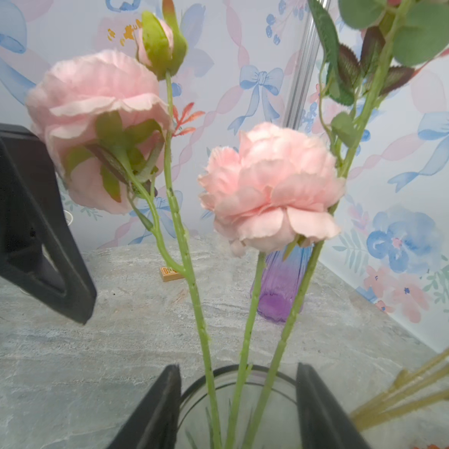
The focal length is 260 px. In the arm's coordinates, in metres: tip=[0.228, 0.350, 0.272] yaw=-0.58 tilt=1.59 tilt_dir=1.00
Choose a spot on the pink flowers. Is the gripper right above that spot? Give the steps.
Pink flowers: pixel (272, 187)
Where the gripper would land: below the picture
Offset right in the picture ≈ 0.003 m
Offset up in the picture ≈ 0.047 m
Picture right, in the arm's axes = (cos(yaw), sin(yaw)) = (cos(-0.58), sin(-0.58)) = (0.836, -0.548)
Picture up, in the arm's axes = (-sin(yaw), cos(yaw)) = (0.548, 0.836)
Move = offset right * picture right + offset up * picture up = 0.003 * (0.836, -0.548) + 0.047 * (0.548, 0.836) = (0.028, 0.038) m
Goal = tip + move = (0.228, 0.350) + (0.028, 0.038) = (0.256, 0.388) m
Length of the move = sqrt(0.028^2 + 0.038^2) = 0.047 m
Lined up (within 0.02 m)? 0.047 >= 0.02, so no
